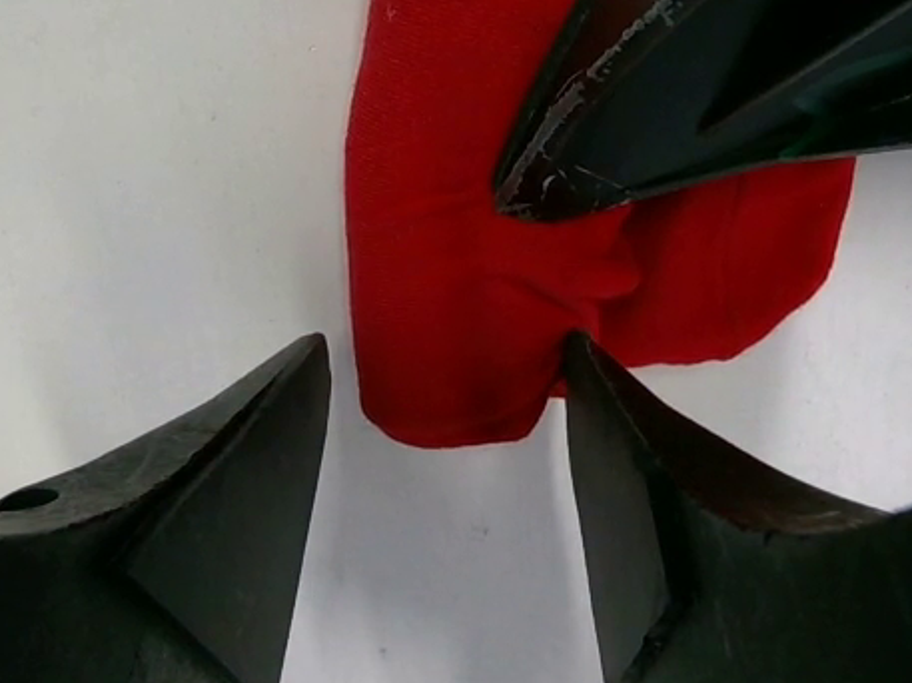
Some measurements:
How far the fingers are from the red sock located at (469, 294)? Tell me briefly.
About 17 mm straight-line.
